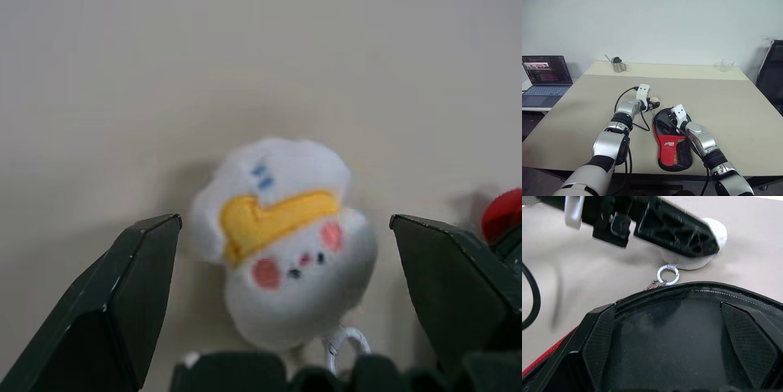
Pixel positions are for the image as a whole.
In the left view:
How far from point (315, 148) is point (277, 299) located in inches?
2.19

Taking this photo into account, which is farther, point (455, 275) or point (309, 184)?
point (309, 184)

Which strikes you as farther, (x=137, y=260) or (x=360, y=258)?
(x=360, y=258)

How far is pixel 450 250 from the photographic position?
0.243ft

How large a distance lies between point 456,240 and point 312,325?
0.154 ft

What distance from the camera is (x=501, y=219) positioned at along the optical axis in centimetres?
13.1

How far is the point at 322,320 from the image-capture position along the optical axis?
0.10 meters

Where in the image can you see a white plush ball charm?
(281, 245)

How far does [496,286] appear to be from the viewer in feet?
0.20

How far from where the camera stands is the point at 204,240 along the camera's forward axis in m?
0.10

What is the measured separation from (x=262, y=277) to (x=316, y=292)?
0.02m

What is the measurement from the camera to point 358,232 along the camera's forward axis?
10.1 centimetres

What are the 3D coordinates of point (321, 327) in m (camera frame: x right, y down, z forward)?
(0.019, 0.040, 0.098)

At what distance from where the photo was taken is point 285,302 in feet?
0.30

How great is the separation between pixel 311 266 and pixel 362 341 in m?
0.04

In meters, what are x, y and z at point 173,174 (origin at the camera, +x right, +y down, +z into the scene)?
(-0.037, -0.010, 0.137)

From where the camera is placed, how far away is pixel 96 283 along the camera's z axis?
0.205 ft
